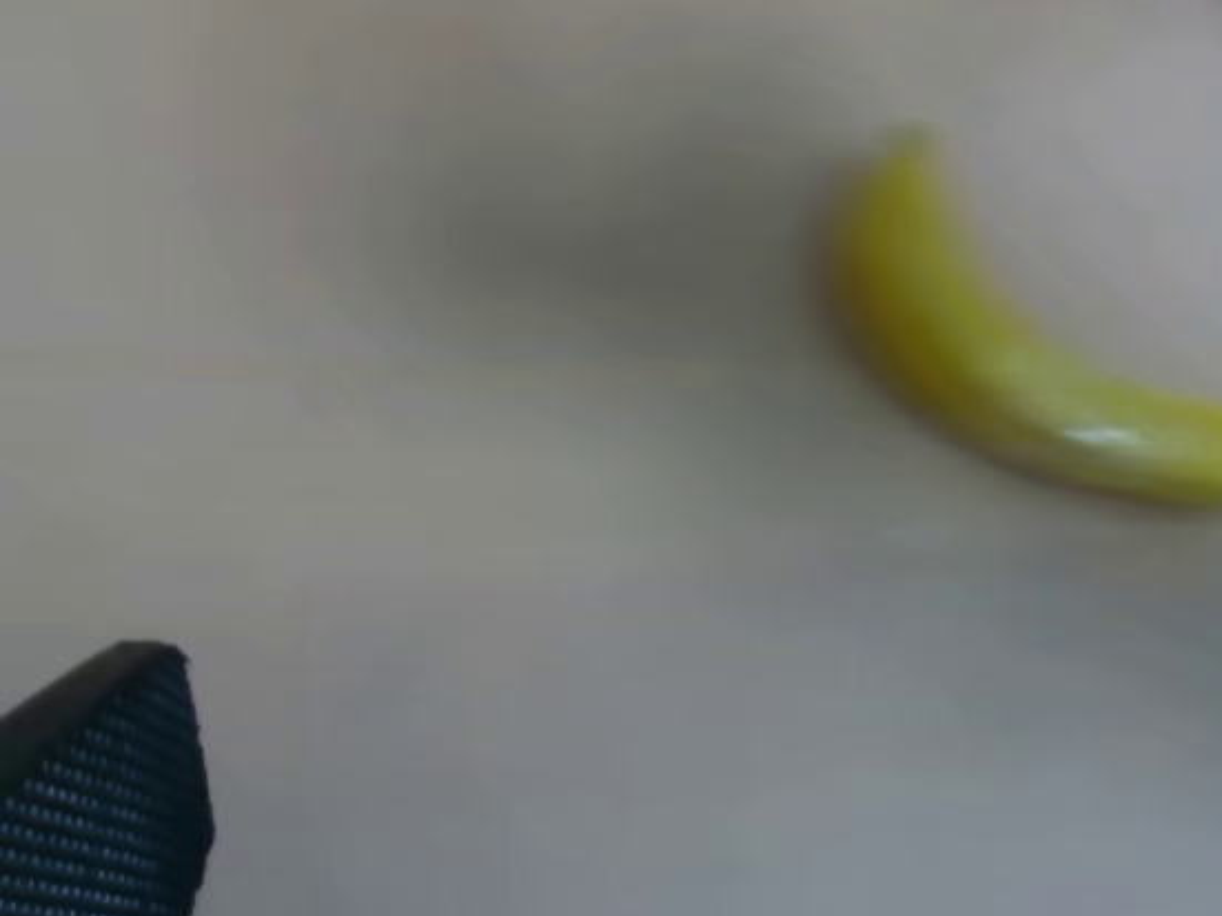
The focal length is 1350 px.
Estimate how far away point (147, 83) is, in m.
0.352
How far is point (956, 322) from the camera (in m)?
0.388
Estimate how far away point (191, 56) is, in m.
0.358
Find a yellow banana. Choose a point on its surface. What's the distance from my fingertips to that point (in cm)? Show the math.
Where the fingertips would meet: pixel (757, 723), depth ≈ 12.0 cm
Yellow banana: pixel (943, 338), depth ≈ 38.9 cm
Forward = object depth - fingertip depth = 38.9 - 12.0 = 26.9 cm
Right of the fingertips ≈ 6.2 cm
Down from the fingertips ≈ -4.8 cm
Distance = sqrt(forward^2 + right^2 + down^2) = sqrt(26.9^2 + 6.2^2 + (-4.8)^2) = 28.0 cm
